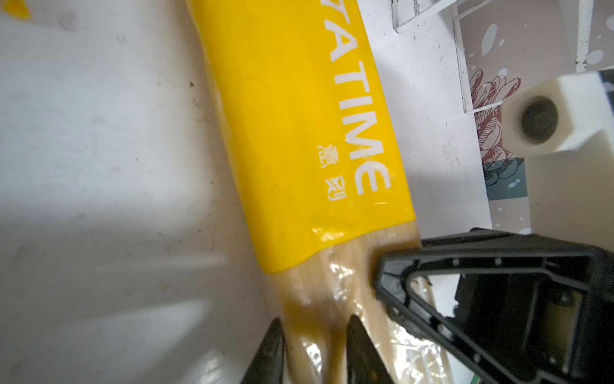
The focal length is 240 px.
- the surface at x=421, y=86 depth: 32 cm
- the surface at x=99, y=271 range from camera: 8 cm
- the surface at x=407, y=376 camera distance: 10 cm
